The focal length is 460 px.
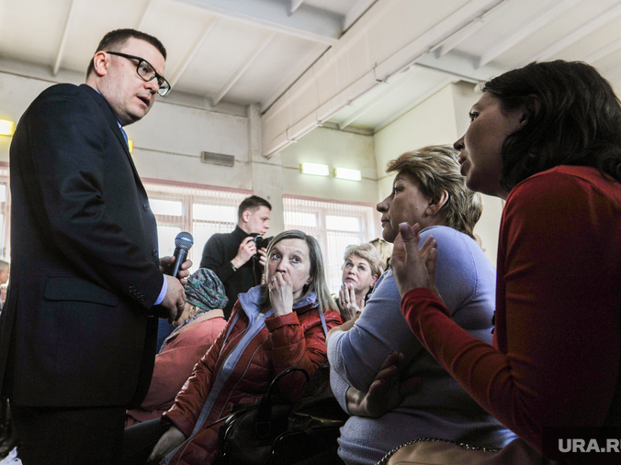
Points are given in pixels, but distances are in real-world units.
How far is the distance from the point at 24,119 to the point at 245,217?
2745mm

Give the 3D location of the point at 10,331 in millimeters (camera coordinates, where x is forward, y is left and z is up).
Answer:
(1063, 698, -231)

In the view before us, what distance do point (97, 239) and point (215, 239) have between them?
8.86 feet

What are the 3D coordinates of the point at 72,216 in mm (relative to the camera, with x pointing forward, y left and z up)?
(1066, 555, 36)

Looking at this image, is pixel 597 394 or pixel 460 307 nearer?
pixel 597 394

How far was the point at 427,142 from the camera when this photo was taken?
6.79 meters

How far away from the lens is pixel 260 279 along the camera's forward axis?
350cm

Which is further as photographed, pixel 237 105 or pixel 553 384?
pixel 237 105

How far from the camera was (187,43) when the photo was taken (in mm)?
5613

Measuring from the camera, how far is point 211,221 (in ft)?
22.1

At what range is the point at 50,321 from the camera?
1047 mm

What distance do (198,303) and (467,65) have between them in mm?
5183

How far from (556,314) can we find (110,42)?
1.46 meters

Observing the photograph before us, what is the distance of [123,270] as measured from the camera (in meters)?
1.11

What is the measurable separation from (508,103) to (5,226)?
6.09 metres

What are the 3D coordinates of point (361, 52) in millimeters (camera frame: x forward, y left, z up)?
(5107, -559, 1979)

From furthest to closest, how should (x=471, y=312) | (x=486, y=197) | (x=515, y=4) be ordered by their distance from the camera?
(x=486, y=197) > (x=515, y=4) > (x=471, y=312)

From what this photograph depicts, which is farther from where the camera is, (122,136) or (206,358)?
(206,358)

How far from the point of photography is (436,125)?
661 centimetres

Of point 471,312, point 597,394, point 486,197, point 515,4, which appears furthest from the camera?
point 486,197

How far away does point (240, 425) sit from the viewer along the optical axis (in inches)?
54.3

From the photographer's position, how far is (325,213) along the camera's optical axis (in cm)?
770

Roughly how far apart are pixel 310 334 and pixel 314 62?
16.0 ft
